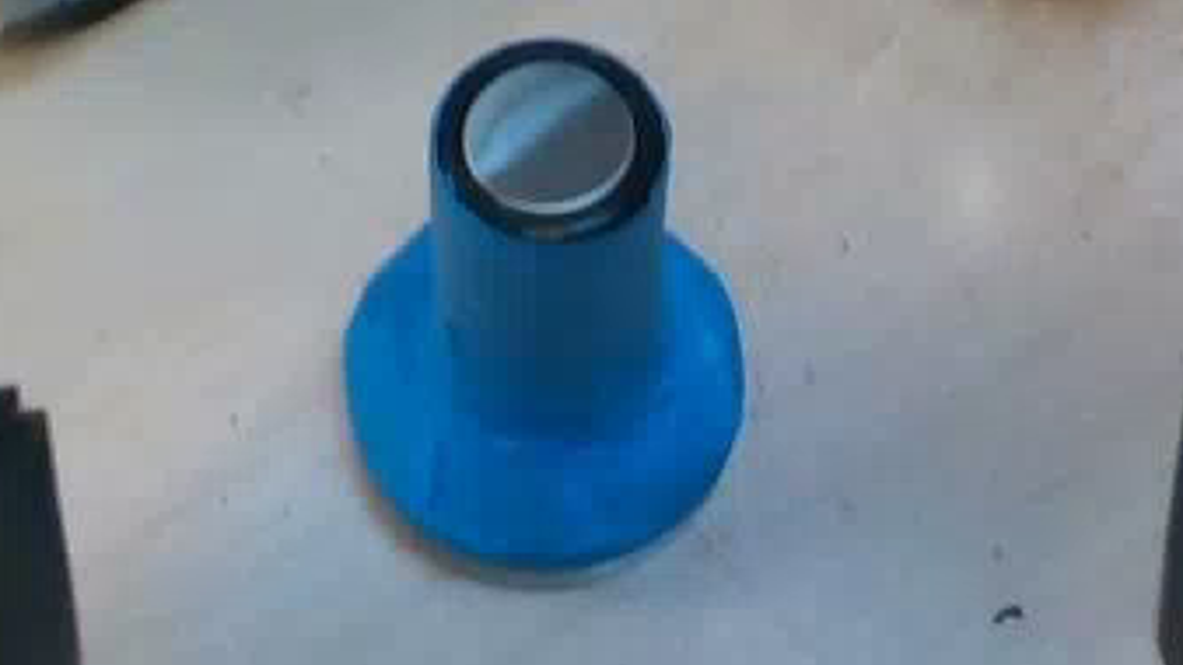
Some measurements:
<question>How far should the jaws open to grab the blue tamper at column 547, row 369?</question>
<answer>46 mm.</answer>
